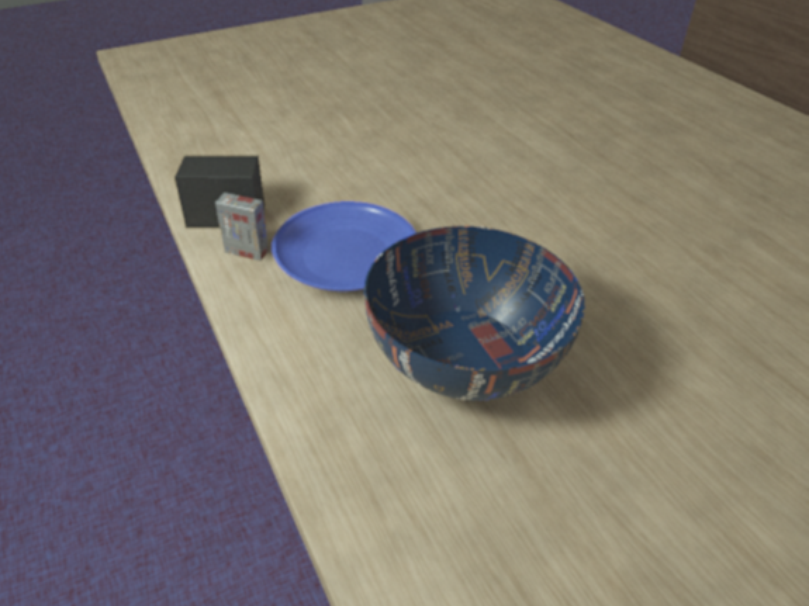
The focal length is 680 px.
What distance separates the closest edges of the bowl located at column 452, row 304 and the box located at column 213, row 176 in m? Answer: 0.258 metres
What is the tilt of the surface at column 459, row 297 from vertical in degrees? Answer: 45°
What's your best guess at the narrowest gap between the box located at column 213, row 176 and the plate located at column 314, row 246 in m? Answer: 0.044 metres
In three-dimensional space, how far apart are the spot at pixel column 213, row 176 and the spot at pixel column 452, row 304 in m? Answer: 0.379 metres
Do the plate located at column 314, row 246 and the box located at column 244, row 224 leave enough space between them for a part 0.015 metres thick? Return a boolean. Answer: false
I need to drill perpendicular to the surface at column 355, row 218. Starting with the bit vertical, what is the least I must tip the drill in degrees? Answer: 24°
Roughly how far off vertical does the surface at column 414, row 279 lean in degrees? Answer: 29°
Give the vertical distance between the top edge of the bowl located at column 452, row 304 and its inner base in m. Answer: 0.095 metres
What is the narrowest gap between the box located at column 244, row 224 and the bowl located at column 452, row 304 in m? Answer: 0.201 metres
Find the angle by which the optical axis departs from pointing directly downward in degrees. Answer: 48°
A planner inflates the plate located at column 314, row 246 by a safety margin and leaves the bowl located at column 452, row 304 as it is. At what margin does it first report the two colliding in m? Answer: 0.042 metres
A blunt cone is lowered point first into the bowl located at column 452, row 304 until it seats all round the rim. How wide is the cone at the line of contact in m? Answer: 0.231 metres
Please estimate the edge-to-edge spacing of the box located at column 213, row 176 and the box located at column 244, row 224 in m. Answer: 0.035 metres
